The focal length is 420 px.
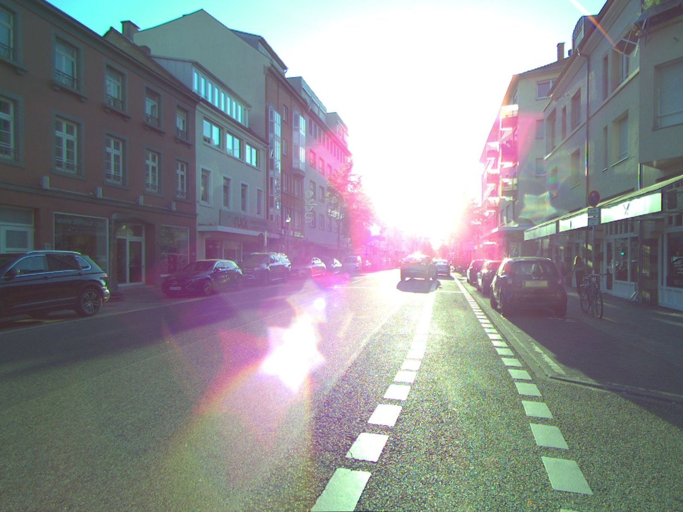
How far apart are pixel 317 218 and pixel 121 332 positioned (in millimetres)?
41009

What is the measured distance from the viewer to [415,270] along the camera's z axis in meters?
25.8

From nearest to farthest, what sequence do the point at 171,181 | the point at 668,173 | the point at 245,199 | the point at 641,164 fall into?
the point at 668,173 → the point at 641,164 → the point at 171,181 → the point at 245,199

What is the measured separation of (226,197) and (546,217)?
19321 mm

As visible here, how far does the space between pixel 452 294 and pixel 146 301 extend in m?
10.8

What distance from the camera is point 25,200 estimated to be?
1450 centimetres

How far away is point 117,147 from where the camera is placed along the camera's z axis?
18739mm

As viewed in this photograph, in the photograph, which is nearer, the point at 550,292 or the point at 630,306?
the point at 550,292

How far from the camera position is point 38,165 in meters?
15.0

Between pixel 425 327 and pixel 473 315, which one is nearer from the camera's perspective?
pixel 425 327

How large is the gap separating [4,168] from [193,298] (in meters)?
7.09

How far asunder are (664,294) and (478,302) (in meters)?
5.37

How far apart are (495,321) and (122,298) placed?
12817 millimetres

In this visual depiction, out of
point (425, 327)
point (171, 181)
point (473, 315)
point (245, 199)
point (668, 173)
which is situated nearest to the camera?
point (425, 327)

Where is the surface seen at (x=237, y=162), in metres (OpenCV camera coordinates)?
(-7.08, -6.17, 29.21)

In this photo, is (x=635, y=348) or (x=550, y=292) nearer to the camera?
(x=635, y=348)

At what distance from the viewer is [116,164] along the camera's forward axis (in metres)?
18.7

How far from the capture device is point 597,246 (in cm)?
1726

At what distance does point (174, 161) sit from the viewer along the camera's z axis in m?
22.7

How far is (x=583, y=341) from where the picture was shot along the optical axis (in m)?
7.43

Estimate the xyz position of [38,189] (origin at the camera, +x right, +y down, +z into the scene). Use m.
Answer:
(-10.44, -2.20, 14.96)

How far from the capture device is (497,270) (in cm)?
1179

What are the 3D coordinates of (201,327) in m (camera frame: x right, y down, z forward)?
(-2.71, 1.34, 8.27)
